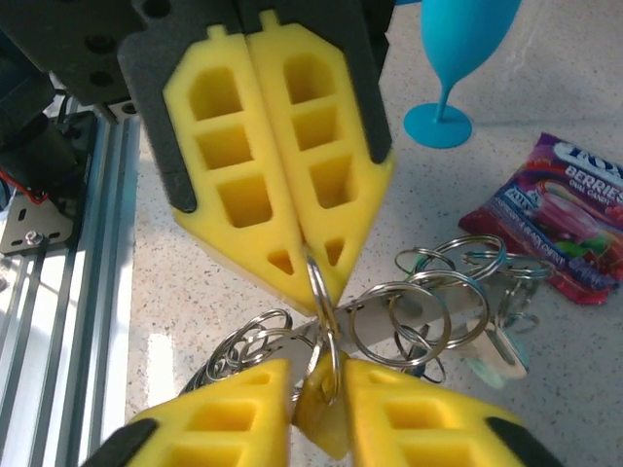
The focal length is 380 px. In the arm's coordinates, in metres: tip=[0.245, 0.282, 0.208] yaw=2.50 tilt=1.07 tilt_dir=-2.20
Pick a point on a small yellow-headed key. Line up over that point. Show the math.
Small yellow-headed key: at (320, 419)
Where the gripper would land: (319, 382)
Offset right in the picture ≈ 0.000 m
Offset up in the picture ≈ -0.008 m
Picture right, in the arm's axes = (cos(yaw), sin(yaw)) = (cos(2.50), sin(2.50)) = (-0.801, 0.598)
Picture up, in the arm's axes = (-sin(yaw), cos(yaw)) = (-0.598, -0.801)
Move = offset right × picture right + offset up × picture up = 0.000 × (-0.801, 0.598) + (-0.008) × (-0.598, -0.801) = (0.005, 0.006) m
Target = tip + move = (0.245, 0.282) + (0.005, 0.006) = (0.250, 0.288) m
Length of the move = √(0.005² + 0.006²) = 0.008 m
Lined up before the move (within 0.02 m)? 0.008 < 0.02, so yes
